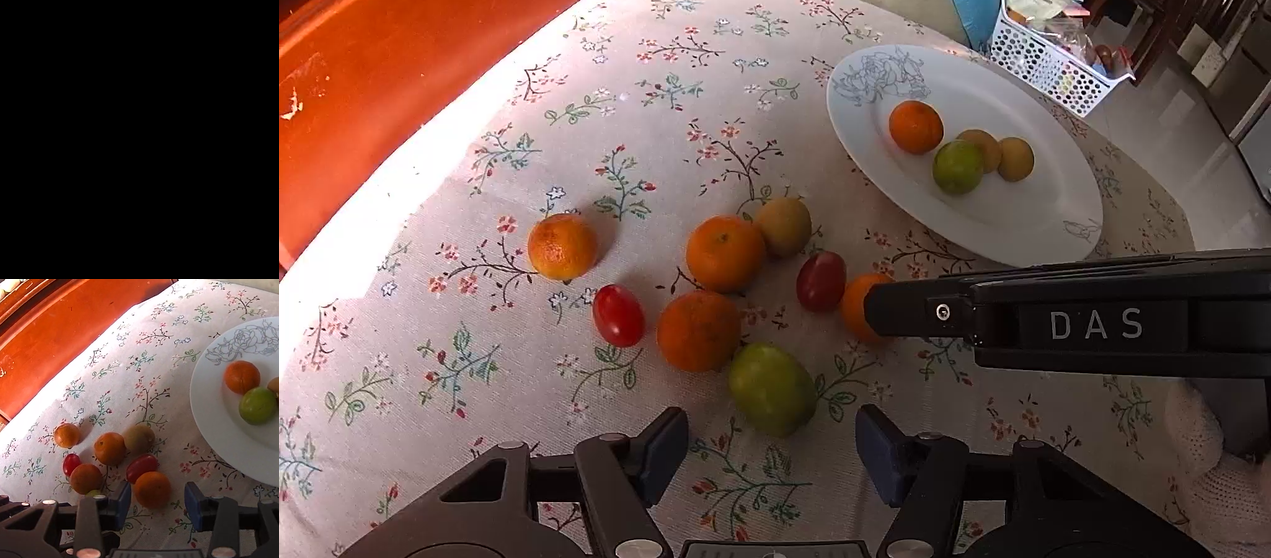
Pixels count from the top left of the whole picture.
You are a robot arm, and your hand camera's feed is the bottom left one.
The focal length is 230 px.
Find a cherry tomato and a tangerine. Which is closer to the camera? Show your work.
Cherry tomato: pixel (142, 468), depth ≈ 19.6 cm
Tangerine: pixel (153, 489), depth ≈ 17.2 cm
Comparison: 17.2 < 19.6
Answer: tangerine
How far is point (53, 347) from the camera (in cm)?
35.6
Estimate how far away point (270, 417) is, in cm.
17.0
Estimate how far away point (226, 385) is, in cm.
21.4
